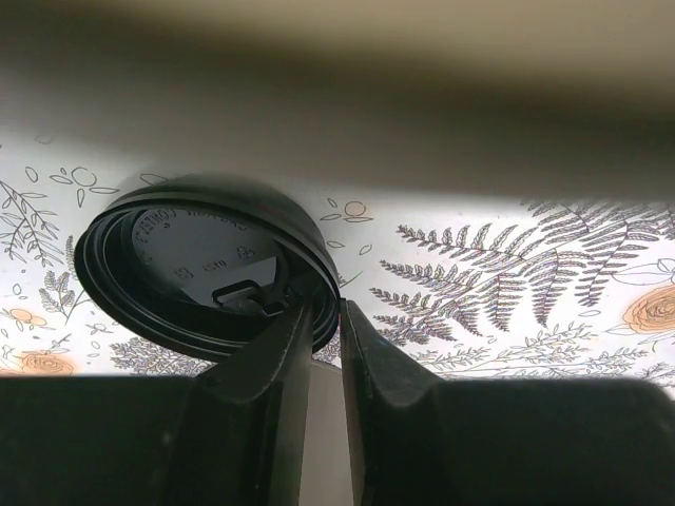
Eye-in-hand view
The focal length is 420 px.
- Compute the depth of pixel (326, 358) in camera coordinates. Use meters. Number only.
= 0.227
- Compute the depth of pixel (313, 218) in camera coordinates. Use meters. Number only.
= 0.153
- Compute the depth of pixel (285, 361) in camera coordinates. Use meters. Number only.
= 0.087
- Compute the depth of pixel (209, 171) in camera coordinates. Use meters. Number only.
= 0.139
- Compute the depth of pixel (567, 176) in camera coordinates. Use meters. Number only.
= 0.138
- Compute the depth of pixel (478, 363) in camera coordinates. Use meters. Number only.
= 0.228
